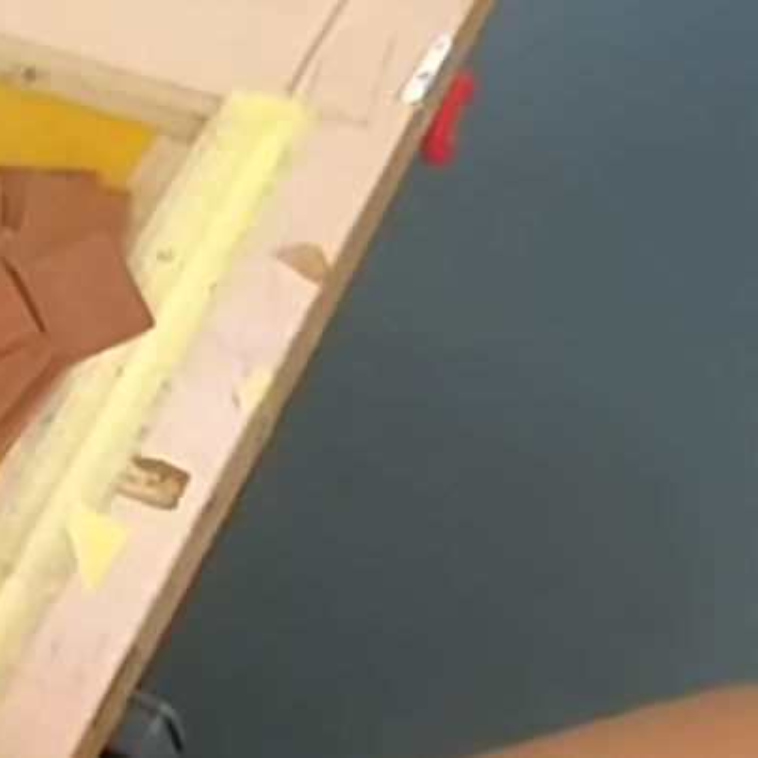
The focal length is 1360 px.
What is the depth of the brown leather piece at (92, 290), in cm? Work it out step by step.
Opposite edges: (63, 247), (108, 348)
Physical size ≈ 3.5 cm
Size in the image = √((108 − 63)² + (348 − 247)²) = 111 px
Distance from the camera = focal length × physical size / size in the image = 1360 × 3.5 / 111 = 42.9 cm
